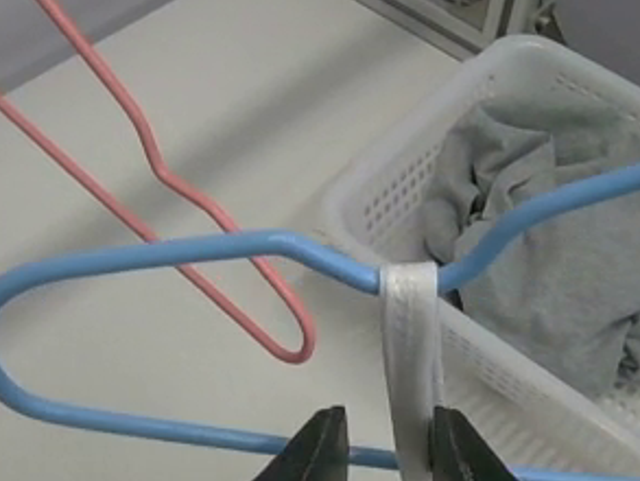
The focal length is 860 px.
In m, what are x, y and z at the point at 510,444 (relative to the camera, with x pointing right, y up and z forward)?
(0.130, -0.140, 0.569)

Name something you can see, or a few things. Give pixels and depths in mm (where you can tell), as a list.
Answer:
- strap [409,359]: 151 mm
- blue wire [162,256]

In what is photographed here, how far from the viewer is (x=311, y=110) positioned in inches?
30.01

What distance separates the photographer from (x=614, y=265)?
584 millimetres

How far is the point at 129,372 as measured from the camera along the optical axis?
1.961 feet

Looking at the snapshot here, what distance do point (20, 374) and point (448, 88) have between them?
0.362 metres

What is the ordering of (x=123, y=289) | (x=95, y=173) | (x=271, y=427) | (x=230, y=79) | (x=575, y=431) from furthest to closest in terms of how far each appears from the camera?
(x=230, y=79) > (x=95, y=173) > (x=123, y=289) > (x=271, y=427) > (x=575, y=431)

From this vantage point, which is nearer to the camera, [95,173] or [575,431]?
[575,431]

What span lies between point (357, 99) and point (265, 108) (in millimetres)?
81

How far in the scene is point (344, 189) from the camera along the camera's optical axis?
1.867ft

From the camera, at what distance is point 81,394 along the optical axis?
23.07 inches

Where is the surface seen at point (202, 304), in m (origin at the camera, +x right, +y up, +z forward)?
(-0.085, -0.048, 0.634)

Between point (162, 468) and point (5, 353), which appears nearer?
point (162, 468)

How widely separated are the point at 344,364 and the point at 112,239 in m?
0.204

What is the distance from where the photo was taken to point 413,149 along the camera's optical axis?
613 mm

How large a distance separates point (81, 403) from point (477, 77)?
36.5 centimetres

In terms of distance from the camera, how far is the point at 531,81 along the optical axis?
2.201ft

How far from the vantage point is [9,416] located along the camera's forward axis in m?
0.576
